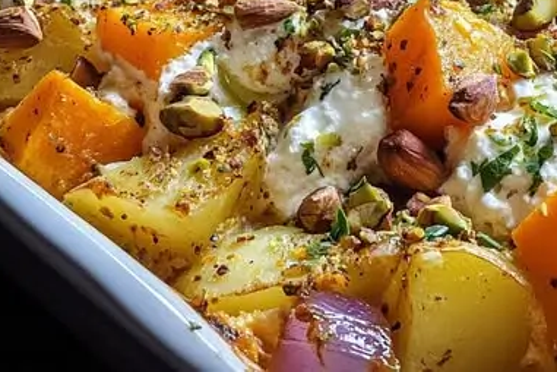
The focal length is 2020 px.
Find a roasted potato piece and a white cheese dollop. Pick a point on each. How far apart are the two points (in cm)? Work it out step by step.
Roasted potato piece: at (281, 265), depth ≈ 42.1 cm
White cheese dollop: at (518, 177), depth ≈ 43.0 cm
Difference across the image ≈ 5.3 cm
Depth difference = 43.0 - 42.1 = 0.9 cm
Total distance = sqrt(difference across the image^2 + depth difference^2) = sqrt(5.3^2 + 0.9^2) = 5.4 cm
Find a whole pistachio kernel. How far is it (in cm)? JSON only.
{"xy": [193, 117], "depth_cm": 43.9}
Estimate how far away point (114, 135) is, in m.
0.453
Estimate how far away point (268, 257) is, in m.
0.424
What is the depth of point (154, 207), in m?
0.429
